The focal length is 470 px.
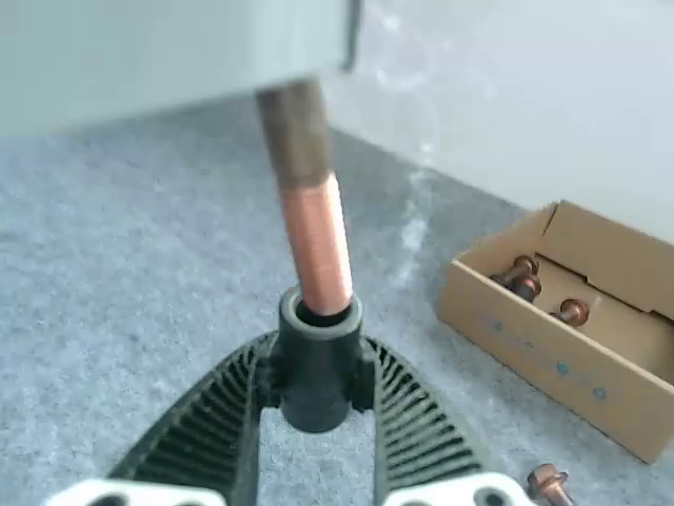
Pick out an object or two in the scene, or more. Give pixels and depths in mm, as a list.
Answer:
- cardboard box [574, 359]: 272 mm
- black sleeve [317, 359]: 101 mm

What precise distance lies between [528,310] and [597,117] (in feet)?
0.788

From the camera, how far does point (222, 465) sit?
0.264ft

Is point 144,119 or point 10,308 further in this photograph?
point 144,119

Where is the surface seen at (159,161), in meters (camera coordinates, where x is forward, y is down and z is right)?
(0.524, -0.101, -0.209)

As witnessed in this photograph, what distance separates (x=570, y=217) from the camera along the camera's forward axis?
1.310 feet

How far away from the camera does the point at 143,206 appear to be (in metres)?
0.444

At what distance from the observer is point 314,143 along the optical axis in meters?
0.077

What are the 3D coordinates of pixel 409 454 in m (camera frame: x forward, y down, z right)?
(0.085, 0.036, 0.011)

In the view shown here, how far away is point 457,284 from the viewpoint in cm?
32.2

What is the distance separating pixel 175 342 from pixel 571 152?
1.266 ft

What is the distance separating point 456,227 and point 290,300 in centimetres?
37.6

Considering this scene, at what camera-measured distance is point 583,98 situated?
42.9 centimetres

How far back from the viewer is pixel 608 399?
0.264m

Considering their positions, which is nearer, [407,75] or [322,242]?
[322,242]

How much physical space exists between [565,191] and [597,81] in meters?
0.104

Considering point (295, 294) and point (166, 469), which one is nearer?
point (166, 469)

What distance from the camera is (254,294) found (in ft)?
1.157
